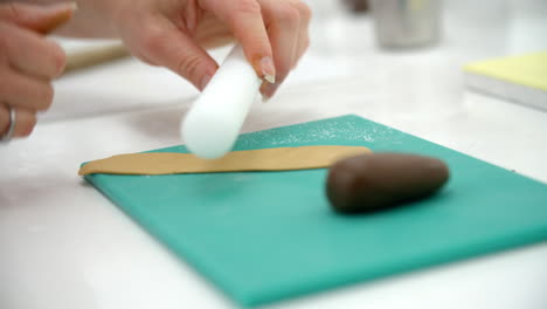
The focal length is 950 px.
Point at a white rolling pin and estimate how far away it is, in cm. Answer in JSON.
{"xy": [221, 108], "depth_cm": 62.8}
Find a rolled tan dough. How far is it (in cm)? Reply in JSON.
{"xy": [223, 163], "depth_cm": 67.6}
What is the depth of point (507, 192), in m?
0.592
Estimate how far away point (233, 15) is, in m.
0.778
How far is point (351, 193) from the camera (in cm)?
55.7
